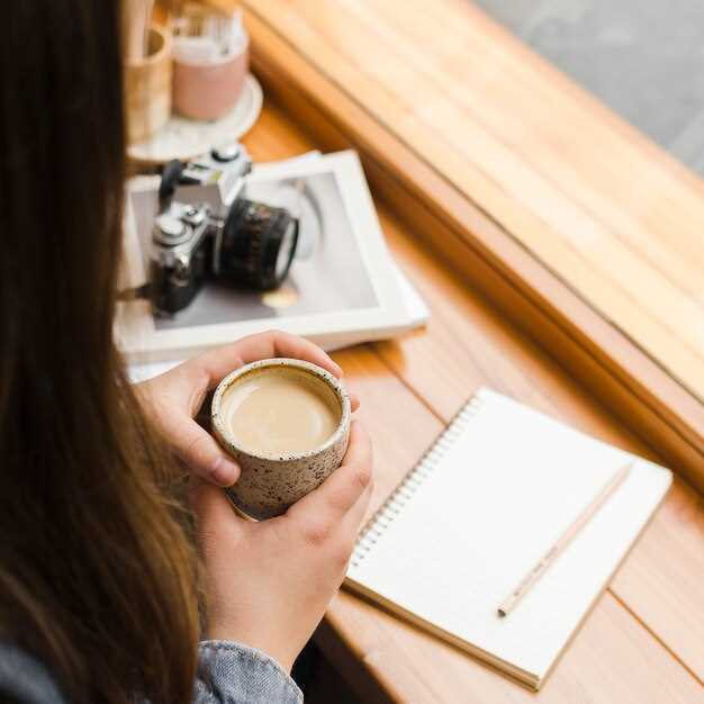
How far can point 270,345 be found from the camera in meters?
0.70

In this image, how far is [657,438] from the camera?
79 centimetres

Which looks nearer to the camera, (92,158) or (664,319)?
(92,158)

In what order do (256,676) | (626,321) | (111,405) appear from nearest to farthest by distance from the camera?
(111,405), (256,676), (626,321)

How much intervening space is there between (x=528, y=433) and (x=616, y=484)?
0.08m

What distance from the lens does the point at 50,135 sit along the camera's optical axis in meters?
0.38

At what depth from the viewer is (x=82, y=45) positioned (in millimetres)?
360

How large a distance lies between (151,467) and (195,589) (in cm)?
10

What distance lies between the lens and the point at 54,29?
1.15 feet

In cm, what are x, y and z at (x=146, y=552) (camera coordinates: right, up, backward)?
(-11, -11, -51)

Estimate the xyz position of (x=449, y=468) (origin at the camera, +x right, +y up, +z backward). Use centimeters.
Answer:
(8, -10, -76)

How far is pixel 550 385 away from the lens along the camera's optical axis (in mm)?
840

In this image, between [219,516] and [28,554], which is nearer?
[28,554]

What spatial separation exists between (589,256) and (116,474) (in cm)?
57

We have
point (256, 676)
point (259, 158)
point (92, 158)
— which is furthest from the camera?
point (259, 158)

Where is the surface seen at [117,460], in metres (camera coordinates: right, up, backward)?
(-0.12, -0.06, -0.49)

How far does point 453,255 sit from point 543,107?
0.23 m

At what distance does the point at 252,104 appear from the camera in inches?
41.6

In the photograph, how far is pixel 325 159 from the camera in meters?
0.98

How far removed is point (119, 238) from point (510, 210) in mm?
567

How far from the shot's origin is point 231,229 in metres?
0.83

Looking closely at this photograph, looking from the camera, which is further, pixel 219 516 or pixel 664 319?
pixel 664 319

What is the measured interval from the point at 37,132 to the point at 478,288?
1.96ft
